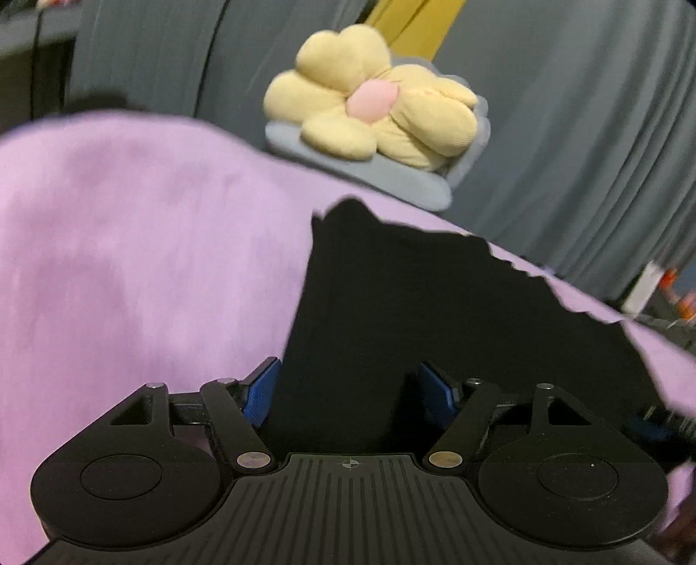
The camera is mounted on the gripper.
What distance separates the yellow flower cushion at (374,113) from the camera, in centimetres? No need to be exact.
Close to 72 centimetres.
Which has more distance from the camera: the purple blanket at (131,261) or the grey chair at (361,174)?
It's the grey chair.
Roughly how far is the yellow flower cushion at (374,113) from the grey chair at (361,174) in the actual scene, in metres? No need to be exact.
That's roughly 0.21 metres.
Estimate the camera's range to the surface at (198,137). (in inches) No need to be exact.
I'd say 14 inches.
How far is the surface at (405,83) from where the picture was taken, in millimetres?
Depth: 703 millimetres.
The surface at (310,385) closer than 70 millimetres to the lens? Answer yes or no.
no
